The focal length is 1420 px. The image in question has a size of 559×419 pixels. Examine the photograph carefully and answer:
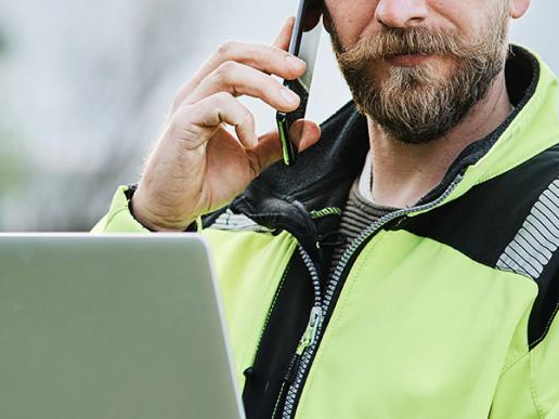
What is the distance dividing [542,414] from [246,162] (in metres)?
0.50

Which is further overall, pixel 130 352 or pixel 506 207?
pixel 506 207

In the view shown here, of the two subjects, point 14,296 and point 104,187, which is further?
point 104,187

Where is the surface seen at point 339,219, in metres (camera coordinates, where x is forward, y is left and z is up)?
(1.50, -0.06, -0.01)

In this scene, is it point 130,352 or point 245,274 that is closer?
point 130,352

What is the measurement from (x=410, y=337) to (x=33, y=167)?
34.4 feet

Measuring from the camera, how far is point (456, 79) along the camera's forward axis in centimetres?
135

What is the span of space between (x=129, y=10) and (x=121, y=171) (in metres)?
1.46

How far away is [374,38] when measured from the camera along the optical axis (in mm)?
1358

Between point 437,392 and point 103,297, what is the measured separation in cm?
38

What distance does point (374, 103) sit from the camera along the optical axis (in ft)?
4.59

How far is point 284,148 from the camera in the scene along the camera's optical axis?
141cm

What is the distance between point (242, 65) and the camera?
1.36 meters

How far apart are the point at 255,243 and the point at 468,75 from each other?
32 cm

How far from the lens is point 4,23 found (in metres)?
12.2

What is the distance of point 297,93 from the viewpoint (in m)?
1.40

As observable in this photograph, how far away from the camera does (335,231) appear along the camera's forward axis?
1.49 meters

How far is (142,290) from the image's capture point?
0.89 metres

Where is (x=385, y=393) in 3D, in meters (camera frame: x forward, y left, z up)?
(1.20, -0.09, -0.16)

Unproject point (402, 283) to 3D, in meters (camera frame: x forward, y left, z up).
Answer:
(1.27, -0.11, -0.07)

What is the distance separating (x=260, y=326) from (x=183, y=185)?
16cm

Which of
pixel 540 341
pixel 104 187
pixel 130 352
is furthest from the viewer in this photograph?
pixel 104 187

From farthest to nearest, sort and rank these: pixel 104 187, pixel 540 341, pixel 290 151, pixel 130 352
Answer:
1. pixel 104 187
2. pixel 290 151
3. pixel 540 341
4. pixel 130 352
